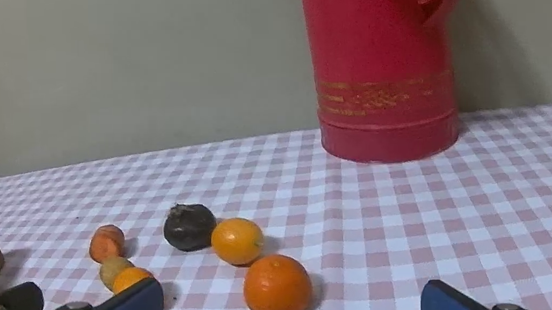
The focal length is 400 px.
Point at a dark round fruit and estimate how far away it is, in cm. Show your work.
Location: (188, 229)
Edge pixels: (190, 205), (190, 251)
Span in pixels = 251 - 205 = 46 px
Physical span ≈ 3.5 cm
Distance = focal length × physical span / span in pixels = 400 × 3.5 / 46 = 30.4 cm
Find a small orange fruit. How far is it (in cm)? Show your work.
Location: (277, 285)
Edge pixels: (244, 288), (312, 288)
Span in pixels = 312 - 244 = 68 px
Physical span ≈ 3.7 cm
Distance = focal length × physical span / span in pixels = 400 × 3.7 / 68 = 21.8 cm
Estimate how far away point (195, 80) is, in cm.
51.3
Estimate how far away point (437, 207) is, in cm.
29.5
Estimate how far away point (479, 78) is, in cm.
46.4
